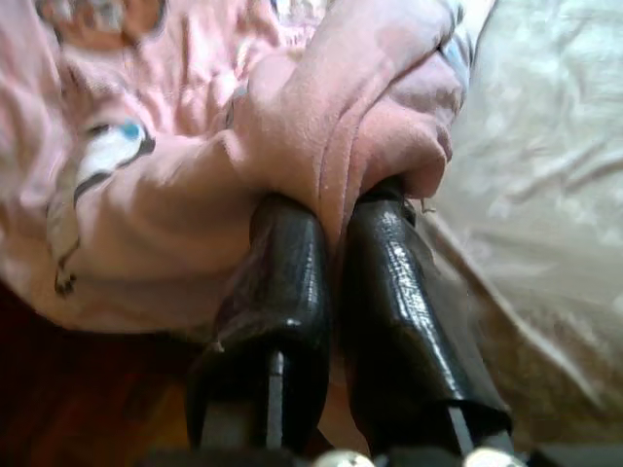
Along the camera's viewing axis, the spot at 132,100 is 43cm out.
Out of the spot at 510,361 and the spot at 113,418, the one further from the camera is the spot at 113,418.
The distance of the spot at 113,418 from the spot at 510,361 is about 83cm.
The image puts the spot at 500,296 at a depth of 39cm.
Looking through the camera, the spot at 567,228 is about 43cm away.
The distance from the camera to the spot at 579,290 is 39cm.
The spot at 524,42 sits 59cm from the camera.
